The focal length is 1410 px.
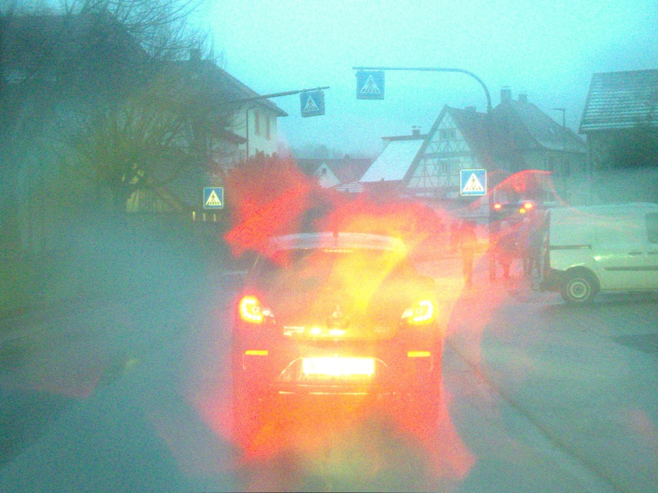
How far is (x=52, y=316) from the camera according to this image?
898 inches

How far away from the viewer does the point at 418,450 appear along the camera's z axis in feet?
32.3

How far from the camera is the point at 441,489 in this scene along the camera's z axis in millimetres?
8357

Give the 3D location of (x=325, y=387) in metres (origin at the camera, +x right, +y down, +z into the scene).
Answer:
(-0.03, 1.00, 10.03)

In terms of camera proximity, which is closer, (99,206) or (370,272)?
(370,272)

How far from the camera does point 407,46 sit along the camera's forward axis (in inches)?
1611

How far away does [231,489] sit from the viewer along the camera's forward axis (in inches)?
331

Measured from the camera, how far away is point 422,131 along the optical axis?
41142mm

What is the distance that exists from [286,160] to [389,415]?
50.5m

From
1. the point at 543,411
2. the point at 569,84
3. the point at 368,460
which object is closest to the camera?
the point at 368,460

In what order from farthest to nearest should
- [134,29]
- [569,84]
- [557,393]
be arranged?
[569,84] → [134,29] → [557,393]

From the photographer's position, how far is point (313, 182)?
198 feet

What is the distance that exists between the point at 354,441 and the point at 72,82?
1859 cm

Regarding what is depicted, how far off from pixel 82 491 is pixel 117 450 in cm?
144

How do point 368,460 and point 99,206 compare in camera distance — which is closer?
point 368,460

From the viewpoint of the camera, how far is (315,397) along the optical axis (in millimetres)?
10014

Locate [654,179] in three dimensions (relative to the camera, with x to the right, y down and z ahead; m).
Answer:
(9.54, -1.94, 41.46)

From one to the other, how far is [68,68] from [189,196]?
24.8 metres

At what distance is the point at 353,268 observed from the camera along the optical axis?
10185 mm

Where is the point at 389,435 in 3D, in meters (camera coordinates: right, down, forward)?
(0.43, 1.33, 10.01)

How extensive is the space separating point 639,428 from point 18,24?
16.2m

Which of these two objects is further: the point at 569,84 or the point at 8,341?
the point at 569,84

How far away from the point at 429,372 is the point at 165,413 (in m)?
2.59
